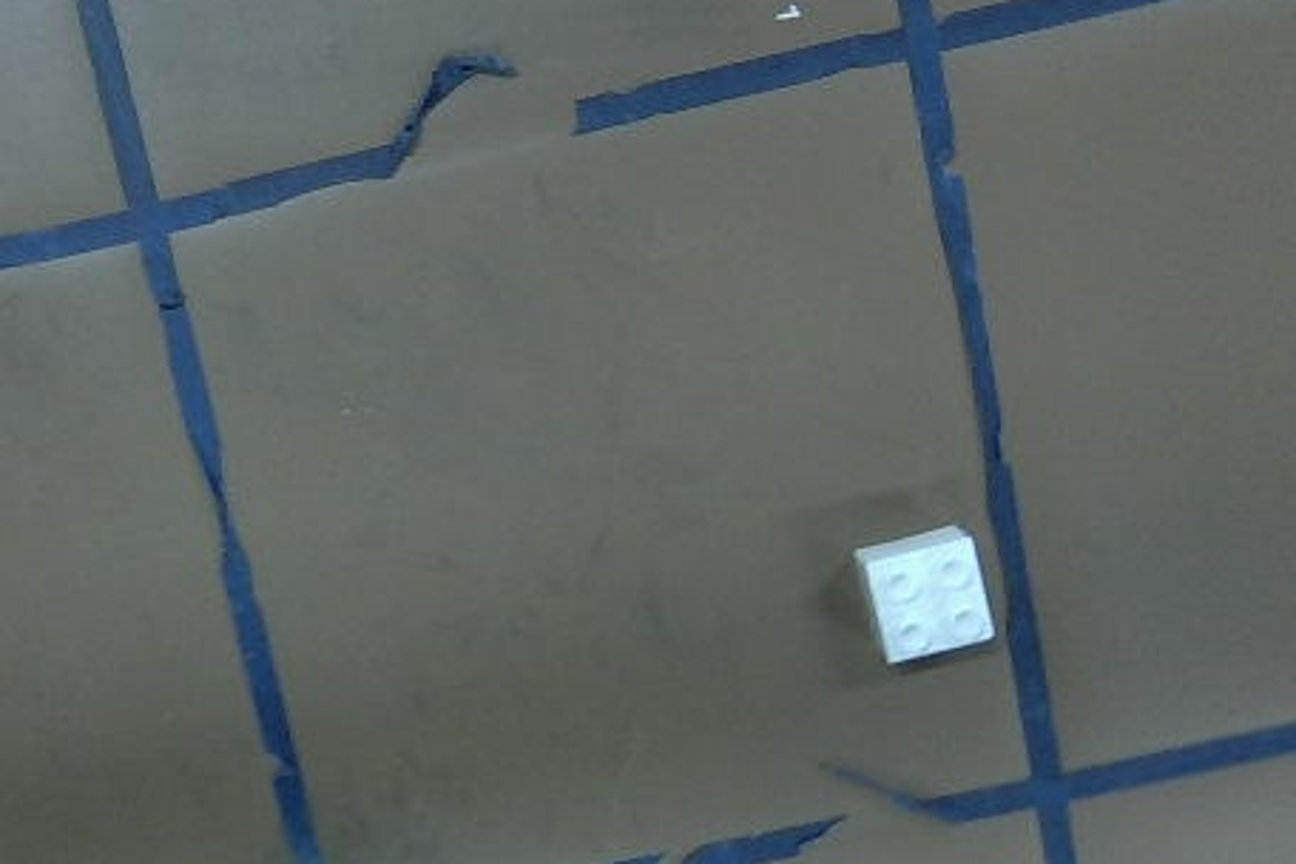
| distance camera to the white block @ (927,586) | 0.39 m |
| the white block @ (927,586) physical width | 0.03 m |
